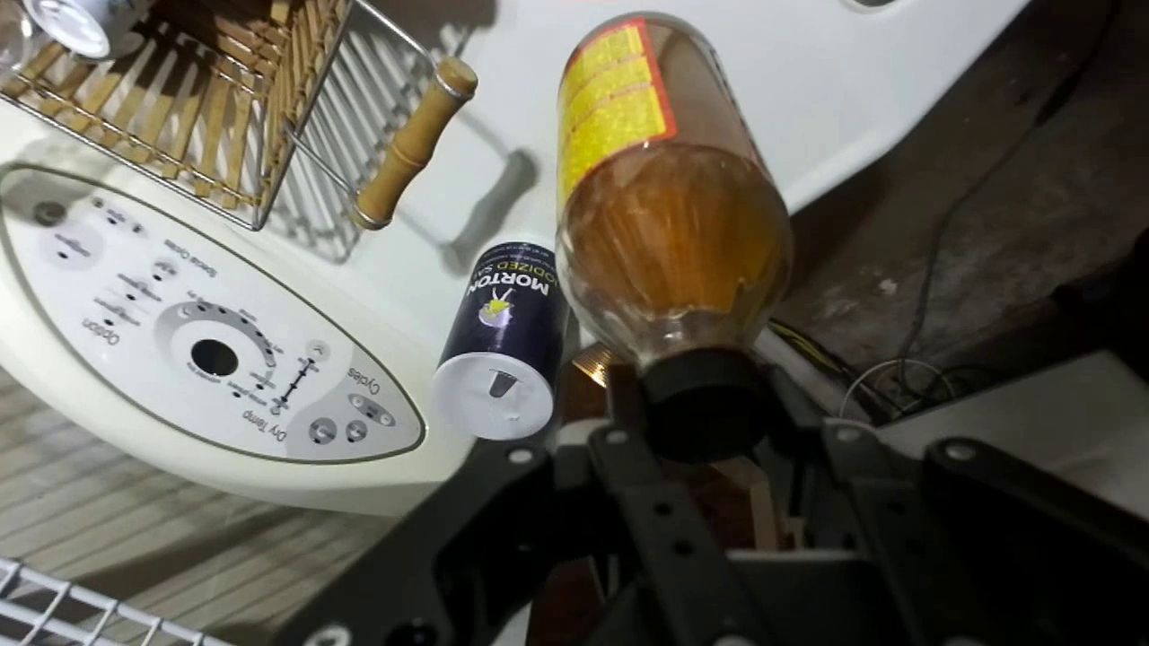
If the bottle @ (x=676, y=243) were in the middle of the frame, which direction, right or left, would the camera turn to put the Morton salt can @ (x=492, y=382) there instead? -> Left
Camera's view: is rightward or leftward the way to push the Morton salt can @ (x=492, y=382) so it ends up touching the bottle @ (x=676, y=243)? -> Rightward
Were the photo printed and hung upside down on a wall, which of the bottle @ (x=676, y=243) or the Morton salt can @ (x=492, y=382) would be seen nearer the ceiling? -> The Morton salt can
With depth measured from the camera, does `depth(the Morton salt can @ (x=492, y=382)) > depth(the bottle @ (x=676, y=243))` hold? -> Yes
